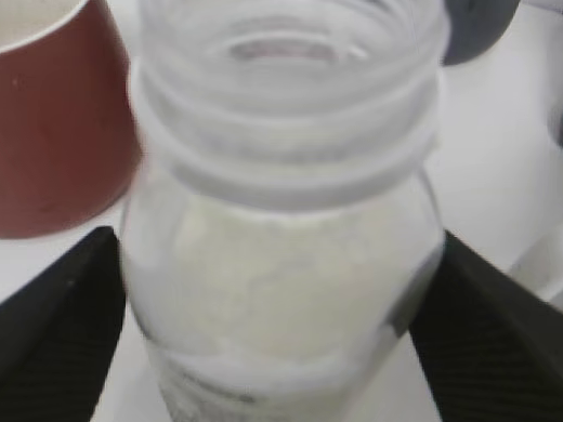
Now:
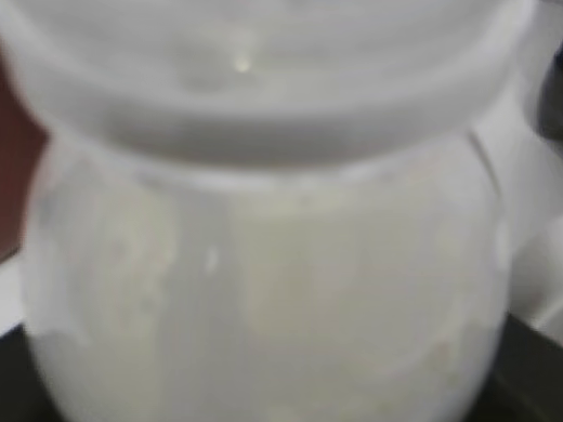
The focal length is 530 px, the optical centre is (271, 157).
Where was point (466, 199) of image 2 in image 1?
[489, 199]
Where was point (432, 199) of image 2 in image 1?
[460, 196]
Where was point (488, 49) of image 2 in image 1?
[522, 63]
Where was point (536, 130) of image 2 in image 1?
[558, 142]
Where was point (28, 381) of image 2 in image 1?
on the gripper
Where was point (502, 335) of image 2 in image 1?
on the gripper
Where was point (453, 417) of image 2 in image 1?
on the gripper
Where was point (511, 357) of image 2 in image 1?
on the gripper
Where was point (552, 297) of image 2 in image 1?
[556, 280]
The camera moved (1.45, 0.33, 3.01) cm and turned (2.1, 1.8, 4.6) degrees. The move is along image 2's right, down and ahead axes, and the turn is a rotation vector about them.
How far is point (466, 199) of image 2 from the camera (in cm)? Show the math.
In image 1: (489, 199)
Lens distortion: small
Without the rotation = (489, 199) rotated by (-2.1, -1.8, -4.6) degrees = (474, 201)
Disparity in x = 474 - 466 = 8 px, too small to triangulate
Depth by eye ~ 19.2 cm
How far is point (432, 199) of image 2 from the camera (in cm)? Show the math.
In image 1: (460, 196)
Lens distortion: small
Without the rotation = (460, 196) rotated by (-2.1, -1.8, -4.6) degrees = (445, 201)
Disparity in x = 445 - 432 = 13 px
Pixels from centre = 445 - 271 = 174 px
Depth = (focal length * move right - pixels from centre * move ahead) / disparity = (530 * 1.45 - 174 * 3.01) / 13 = (768.5 - 523.74) / 13 = 244.76 / 13 = 18.8 cm
